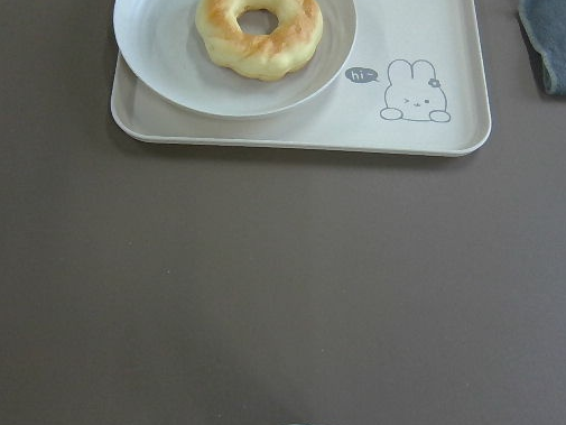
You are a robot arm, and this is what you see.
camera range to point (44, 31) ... 45.0 centimetres.
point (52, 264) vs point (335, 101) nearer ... Point (52, 264).
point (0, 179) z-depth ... 39.5 centimetres.
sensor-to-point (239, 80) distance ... 43.5 centimetres.
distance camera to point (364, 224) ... 39.8 centimetres.
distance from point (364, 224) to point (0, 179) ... 27.7 centimetres.
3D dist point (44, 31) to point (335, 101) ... 25.4 centimetres.
